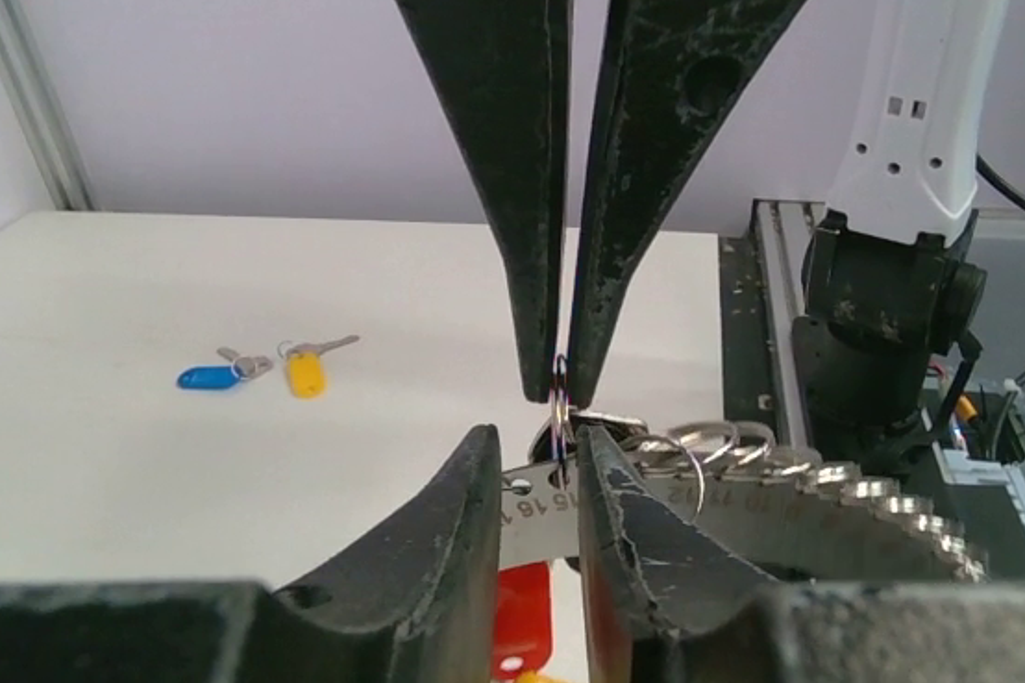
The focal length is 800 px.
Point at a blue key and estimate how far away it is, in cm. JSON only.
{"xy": [217, 374], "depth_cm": 57.3}
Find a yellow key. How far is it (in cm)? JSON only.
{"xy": [304, 365], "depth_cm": 57.1}
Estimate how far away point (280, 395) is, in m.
0.557
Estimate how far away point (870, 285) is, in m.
0.408
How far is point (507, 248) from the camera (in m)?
0.124
